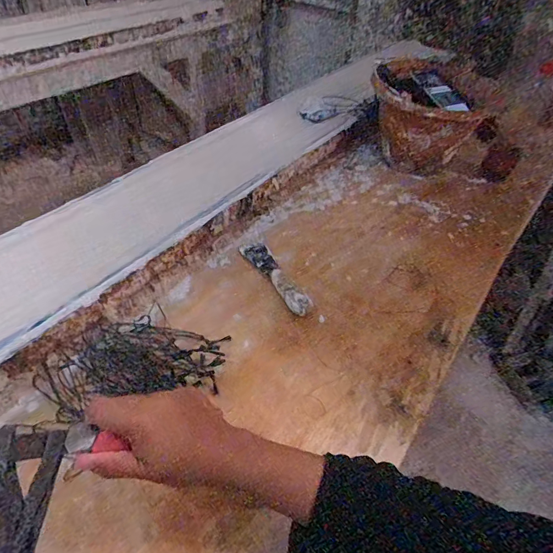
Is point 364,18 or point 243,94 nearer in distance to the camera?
point 364,18

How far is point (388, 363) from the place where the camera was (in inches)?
20.46

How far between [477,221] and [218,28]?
1.623m

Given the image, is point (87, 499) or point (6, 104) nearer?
point (87, 499)

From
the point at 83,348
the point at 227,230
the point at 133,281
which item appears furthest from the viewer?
the point at 227,230

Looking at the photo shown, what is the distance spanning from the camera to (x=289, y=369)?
510mm

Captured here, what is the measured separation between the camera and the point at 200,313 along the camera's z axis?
568 millimetres

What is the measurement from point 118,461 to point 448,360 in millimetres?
409

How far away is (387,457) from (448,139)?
1.938 ft

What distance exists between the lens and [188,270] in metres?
0.619

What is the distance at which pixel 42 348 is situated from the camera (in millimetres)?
490

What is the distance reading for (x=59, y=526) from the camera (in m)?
0.379

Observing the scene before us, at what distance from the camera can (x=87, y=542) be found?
37.1 centimetres

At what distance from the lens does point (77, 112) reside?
83.41 inches

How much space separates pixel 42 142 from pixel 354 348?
220.3cm

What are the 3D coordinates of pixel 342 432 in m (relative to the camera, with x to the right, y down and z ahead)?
(0.072, 0.172, 0.453)

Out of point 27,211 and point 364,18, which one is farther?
point 27,211

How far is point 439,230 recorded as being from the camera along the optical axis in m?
0.705

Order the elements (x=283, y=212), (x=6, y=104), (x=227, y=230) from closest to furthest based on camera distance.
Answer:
(x=227, y=230) < (x=283, y=212) < (x=6, y=104)

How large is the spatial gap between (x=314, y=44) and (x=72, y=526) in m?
1.963

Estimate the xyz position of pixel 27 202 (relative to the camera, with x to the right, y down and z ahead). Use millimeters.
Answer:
(-1311, -389, 2161)

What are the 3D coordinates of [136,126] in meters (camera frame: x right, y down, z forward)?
(-0.757, -0.811, 2.216)

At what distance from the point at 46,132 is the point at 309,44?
1.391 m
